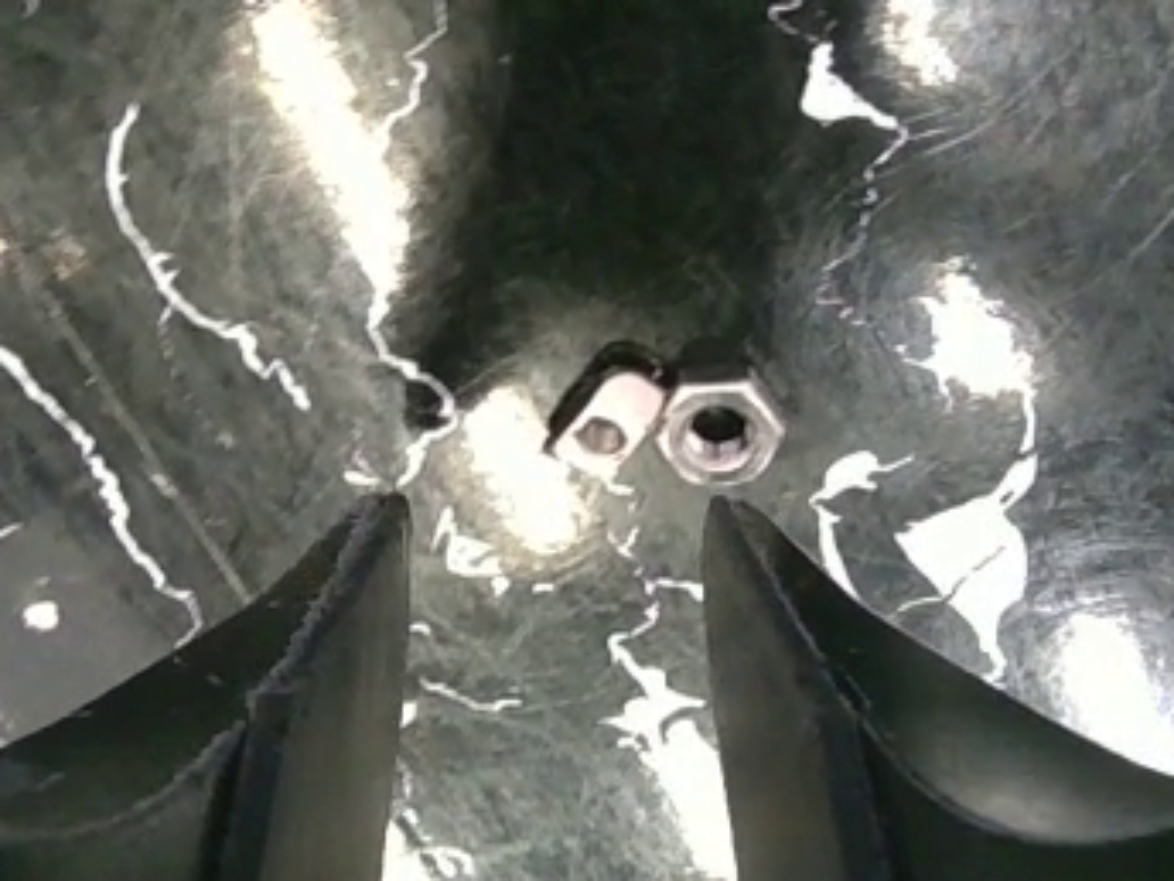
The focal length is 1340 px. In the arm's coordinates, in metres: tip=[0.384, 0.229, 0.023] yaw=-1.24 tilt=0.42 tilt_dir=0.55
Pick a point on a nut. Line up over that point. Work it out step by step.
Nut: at (718, 421)
Where the gripper would land: (566, 468)
Offset right in the image ≈ 0.018 m
Offset up in the image ≈ 0.007 m
Image right, in the arm's axes = (cos(yaw), sin(yaw)) = (cos(-1.24), sin(-1.24)) = (0.325, -0.946)
Image up, in the arm's axes = (-sin(yaw), cos(yaw)) = (0.946, 0.325)
Move = offset right × image right + offset up × image up = 0.018 × (0.325, -0.946) + 0.007 × (0.946, 0.325) = (0.012, -0.015) m
New position = tip + move = (0.384, 0.229) + (0.012, -0.015) = (0.396, 0.214) m
Distance to move = √(0.012² + (-0.015)²) = 0.019 m
Lined up to begin with (within 0.02 m)? 0.019 < 0.02, so yes
